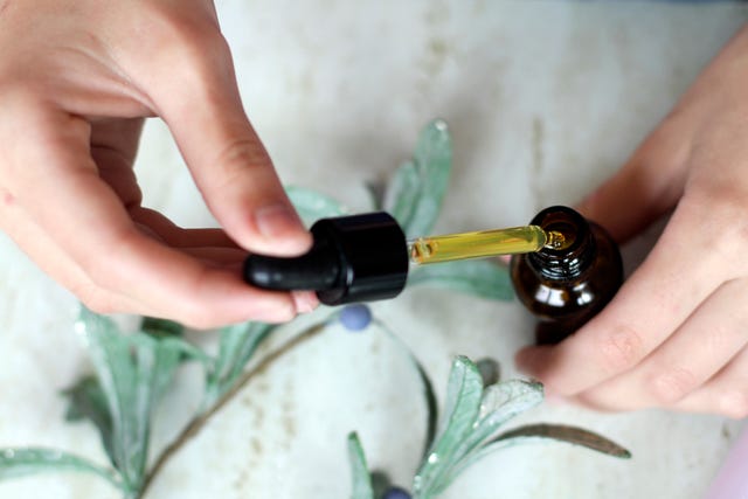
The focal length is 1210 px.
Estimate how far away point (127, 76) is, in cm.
30.4
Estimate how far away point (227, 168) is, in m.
0.285
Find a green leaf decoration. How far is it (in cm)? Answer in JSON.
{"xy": [127, 386], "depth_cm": 35.7}
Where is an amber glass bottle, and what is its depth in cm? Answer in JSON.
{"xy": [567, 275], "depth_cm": 32.8}
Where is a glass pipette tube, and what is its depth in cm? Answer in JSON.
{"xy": [482, 244], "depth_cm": 30.6}
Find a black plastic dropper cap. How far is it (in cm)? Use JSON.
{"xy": [340, 261], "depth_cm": 28.1}
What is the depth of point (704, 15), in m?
0.434
